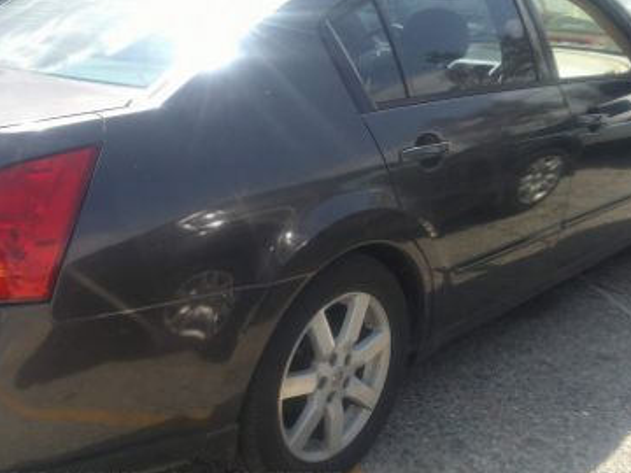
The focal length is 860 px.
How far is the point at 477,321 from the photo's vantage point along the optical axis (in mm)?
3190

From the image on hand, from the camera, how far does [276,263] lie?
214 cm

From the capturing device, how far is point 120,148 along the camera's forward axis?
188 centimetres

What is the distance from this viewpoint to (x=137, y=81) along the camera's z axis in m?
2.22

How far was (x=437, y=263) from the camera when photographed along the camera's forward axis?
2786 millimetres

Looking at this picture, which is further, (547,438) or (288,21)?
(547,438)

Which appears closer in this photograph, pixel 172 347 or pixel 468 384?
pixel 172 347

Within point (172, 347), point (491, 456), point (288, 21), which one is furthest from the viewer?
point (491, 456)

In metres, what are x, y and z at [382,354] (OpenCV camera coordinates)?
(0.21, 0.37, 2.69)

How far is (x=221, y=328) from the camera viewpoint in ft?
6.73

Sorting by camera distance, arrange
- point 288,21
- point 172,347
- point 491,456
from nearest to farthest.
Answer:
point 172,347, point 288,21, point 491,456

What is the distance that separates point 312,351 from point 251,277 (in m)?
0.46

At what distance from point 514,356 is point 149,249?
7.19 feet

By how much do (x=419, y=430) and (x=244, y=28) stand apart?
1.51 m

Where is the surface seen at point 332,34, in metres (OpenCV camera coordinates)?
(0.04, -0.58, 2.48)

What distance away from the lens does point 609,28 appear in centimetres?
401

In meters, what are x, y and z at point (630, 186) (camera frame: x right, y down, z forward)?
(1.38, -0.22, 3.97)

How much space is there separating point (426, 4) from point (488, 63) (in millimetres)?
329

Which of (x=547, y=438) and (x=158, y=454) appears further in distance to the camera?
(x=547, y=438)

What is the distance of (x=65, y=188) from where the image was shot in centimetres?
178

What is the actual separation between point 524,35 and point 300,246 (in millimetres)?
1540

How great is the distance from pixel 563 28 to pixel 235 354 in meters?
2.31

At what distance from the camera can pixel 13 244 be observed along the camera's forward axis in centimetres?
171
